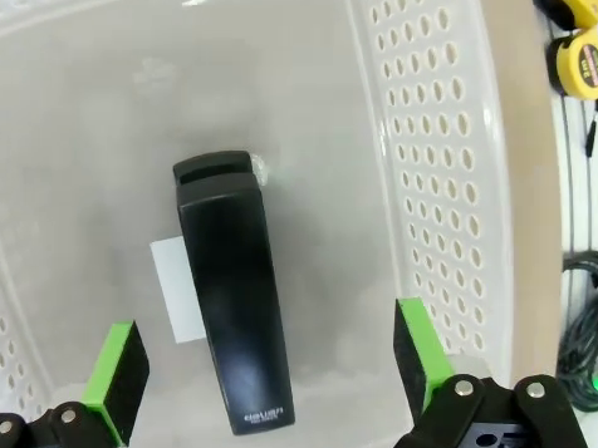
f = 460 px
How does the small black stapler compare with the yellow tape measure in distance from the camera? Select farther or closer.
(A) farther
(B) closer
Answer: B
Is the yellow tape measure at a larger or smaller distance from the camera than the white label? Select farther or closer.
(A) farther
(B) closer
Answer: A
Which side is the yellow tape measure on compared to the small black stapler in the image, right or left?
(A) left
(B) right
Answer: B
Image-space vertical direction needed to move the yellow tape measure onto the white label: up or down?
(A) up
(B) down
Answer: B
